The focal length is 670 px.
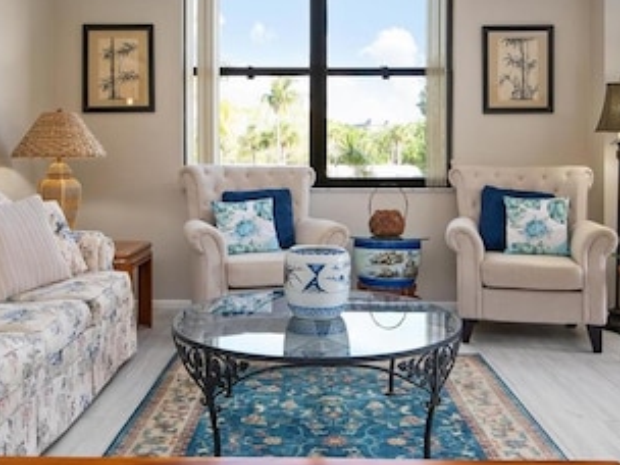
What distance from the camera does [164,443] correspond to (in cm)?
256

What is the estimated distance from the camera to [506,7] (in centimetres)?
454

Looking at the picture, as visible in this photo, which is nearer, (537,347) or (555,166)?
(537,347)

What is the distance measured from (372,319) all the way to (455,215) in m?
2.26

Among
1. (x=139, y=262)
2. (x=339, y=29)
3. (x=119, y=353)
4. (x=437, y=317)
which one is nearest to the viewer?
(x=437, y=317)

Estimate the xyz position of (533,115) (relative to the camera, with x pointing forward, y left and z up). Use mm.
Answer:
(4629, -1578, 832)

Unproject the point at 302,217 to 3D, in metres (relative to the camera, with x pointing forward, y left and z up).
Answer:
(4.35, 0.04, 0.11)

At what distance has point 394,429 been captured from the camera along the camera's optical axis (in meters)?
2.68

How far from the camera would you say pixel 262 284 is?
3.80 metres

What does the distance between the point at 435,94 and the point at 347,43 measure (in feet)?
2.39

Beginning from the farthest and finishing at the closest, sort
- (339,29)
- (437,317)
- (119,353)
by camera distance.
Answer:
(339,29) → (119,353) → (437,317)

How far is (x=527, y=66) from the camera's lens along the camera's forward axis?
4570mm

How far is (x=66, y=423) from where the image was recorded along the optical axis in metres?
2.63

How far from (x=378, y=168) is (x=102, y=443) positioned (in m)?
2.82

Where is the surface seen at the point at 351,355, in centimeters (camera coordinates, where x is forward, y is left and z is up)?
(214, -13, -38)

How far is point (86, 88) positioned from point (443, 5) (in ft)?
8.47

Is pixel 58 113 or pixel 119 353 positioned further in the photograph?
pixel 58 113

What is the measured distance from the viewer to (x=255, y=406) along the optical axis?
2936 millimetres

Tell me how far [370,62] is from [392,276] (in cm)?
158

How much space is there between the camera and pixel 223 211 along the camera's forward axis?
13.4 feet

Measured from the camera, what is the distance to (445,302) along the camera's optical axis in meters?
4.73

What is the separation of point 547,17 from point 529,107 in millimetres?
648
